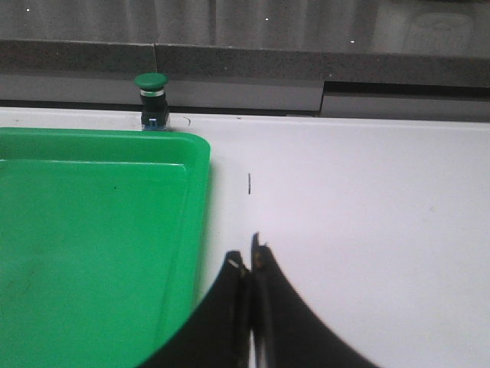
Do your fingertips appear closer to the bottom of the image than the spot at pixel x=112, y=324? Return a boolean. false
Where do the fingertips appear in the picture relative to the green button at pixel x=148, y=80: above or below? below
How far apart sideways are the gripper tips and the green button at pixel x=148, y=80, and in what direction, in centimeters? left: 11.2
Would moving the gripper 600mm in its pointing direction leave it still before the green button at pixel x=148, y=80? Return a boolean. false
